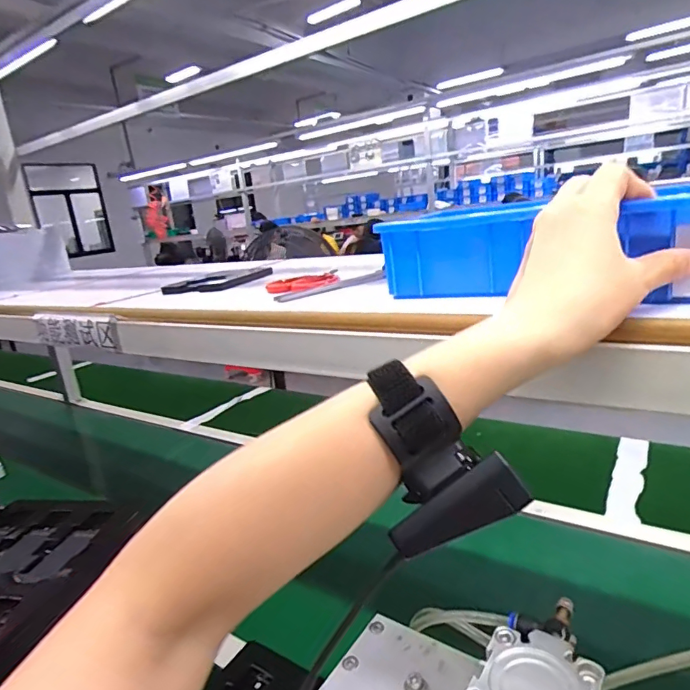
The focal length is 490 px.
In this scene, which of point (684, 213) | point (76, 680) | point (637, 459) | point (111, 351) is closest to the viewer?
point (76, 680)

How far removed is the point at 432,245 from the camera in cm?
39.9

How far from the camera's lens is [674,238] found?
0.958 ft

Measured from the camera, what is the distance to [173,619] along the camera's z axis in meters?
0.209

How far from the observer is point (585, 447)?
1.003m

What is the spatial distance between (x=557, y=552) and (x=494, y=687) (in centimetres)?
53.5

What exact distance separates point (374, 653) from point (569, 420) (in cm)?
156.4

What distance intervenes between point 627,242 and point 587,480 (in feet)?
2.337

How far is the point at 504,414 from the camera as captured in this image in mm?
1728

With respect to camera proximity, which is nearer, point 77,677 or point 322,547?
point 77,677

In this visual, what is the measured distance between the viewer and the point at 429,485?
244 mm

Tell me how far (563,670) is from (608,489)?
0.730 m

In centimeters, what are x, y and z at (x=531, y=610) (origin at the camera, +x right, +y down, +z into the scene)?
(24.0, 34.1, 63.5)

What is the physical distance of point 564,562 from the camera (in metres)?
0.693

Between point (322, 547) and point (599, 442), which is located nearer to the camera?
point (322, 547)

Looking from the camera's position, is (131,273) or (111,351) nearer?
(111,351)

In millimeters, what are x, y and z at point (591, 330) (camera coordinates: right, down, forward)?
(122, -7, 245)

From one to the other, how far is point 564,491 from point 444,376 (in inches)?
29.80

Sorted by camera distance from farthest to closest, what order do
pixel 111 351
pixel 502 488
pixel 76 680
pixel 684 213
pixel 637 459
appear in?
pixel 637 459, pixel 111 351, pixel 684 213, pixel 502 488, pixel 76 680

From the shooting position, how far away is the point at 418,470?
244mm

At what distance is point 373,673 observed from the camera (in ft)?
0.963

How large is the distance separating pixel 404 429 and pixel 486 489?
5.2 cm

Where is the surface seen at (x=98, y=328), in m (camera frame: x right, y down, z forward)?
(-0.299, -0.020, 0.599)
